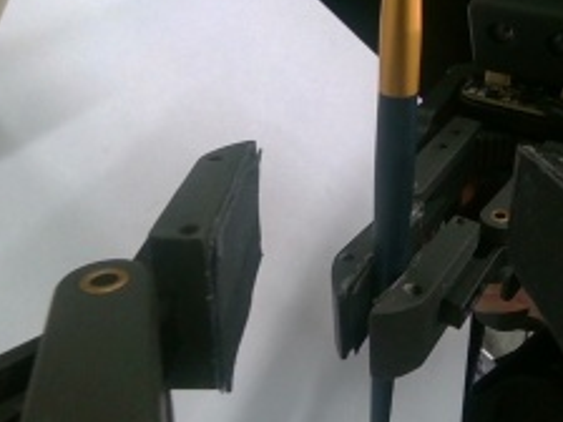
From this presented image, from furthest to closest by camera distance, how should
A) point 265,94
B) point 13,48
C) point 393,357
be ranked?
point 265,94 → point 13,48 → point 393,357

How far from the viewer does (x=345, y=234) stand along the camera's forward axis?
32.7 centimetres

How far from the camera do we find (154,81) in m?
0.298

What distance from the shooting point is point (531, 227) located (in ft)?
0.301

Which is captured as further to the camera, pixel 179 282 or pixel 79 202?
pixel 79 202

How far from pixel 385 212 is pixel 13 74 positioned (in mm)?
199

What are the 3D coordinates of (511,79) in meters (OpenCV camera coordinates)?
(0.078, -0.045, 0.176)

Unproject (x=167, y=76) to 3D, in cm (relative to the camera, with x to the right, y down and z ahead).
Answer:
(-6.2, -7.5, 30.5)

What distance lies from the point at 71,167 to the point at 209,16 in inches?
6.71

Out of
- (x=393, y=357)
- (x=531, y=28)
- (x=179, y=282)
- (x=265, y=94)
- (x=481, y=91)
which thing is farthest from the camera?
(x=265, y=94)

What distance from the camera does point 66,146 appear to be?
243 millimetres

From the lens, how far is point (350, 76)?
43.4 cm

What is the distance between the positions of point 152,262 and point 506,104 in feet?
0.445

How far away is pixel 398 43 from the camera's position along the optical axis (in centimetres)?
10.2

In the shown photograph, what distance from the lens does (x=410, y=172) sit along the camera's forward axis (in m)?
0.114

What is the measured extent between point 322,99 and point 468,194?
23.0 cm

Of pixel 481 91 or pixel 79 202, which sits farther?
pixel 79 202

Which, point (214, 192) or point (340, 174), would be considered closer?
point (214, 192)

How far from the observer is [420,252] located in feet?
0.412

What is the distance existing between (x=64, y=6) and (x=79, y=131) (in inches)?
3.25

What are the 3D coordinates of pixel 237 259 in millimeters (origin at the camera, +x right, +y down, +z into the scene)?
(-7, 8, 90)

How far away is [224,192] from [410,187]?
0.047 meters

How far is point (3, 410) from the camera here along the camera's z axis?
67 mm
